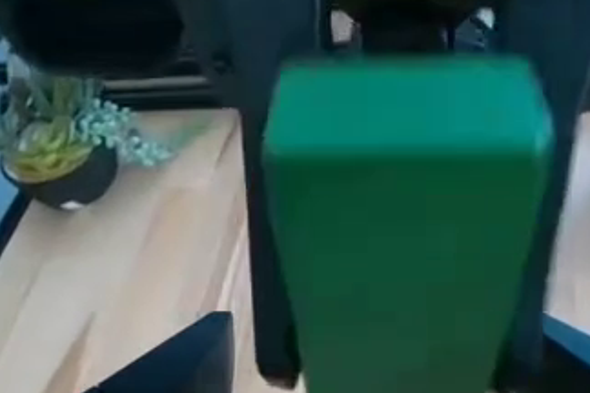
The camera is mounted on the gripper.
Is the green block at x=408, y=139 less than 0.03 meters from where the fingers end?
nope

